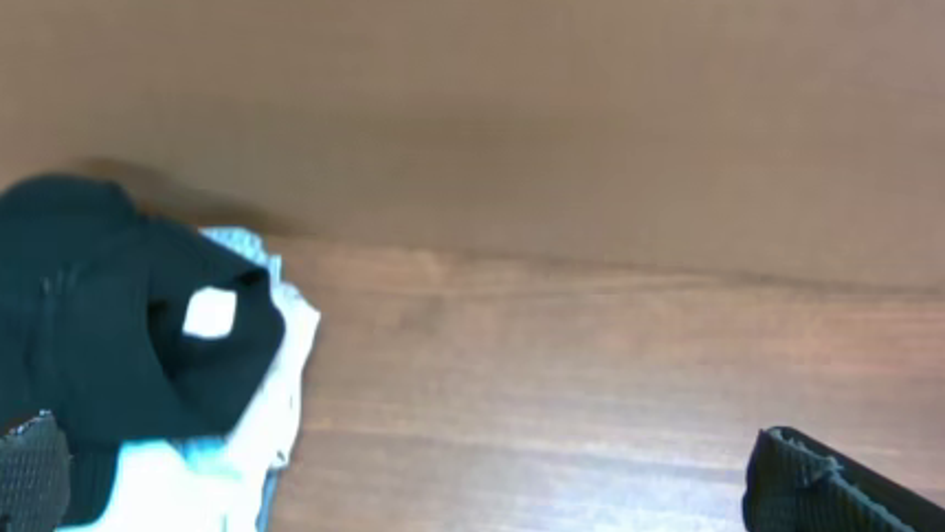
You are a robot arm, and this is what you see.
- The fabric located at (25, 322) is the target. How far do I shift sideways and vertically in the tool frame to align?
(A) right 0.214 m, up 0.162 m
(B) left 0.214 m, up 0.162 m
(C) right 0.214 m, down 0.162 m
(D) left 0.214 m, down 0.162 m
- D
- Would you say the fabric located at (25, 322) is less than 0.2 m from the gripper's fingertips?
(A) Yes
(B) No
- B
